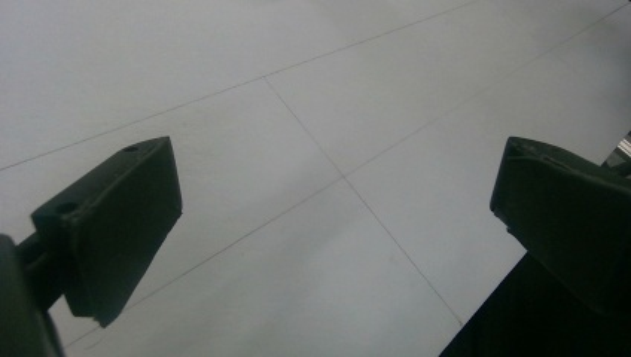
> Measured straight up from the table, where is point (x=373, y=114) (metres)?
0.000
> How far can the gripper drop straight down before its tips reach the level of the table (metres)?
0.082
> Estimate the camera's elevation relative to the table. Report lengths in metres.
0.170
